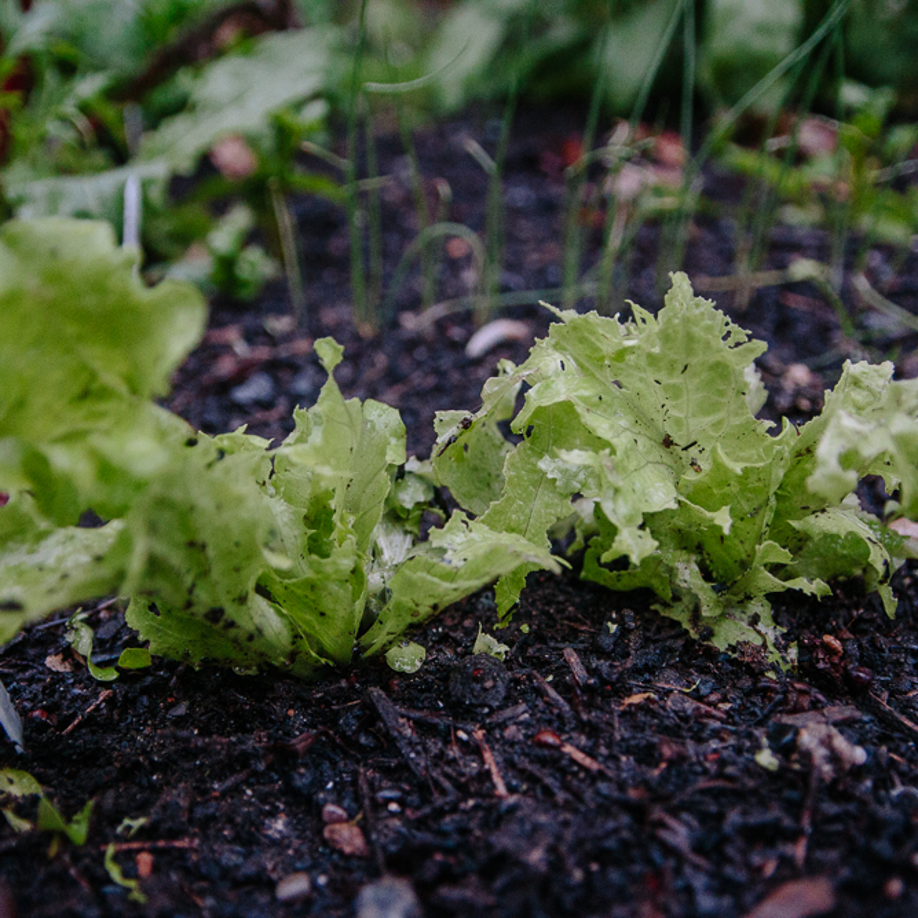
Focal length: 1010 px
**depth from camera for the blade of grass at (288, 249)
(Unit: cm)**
That's 55.5 cm.

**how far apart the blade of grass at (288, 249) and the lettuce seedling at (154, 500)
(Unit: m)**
roughly 0.327 m

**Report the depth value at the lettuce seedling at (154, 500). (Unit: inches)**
Depth: 10.0 in.

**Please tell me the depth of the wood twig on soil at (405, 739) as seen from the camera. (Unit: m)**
That's 0.303 m.

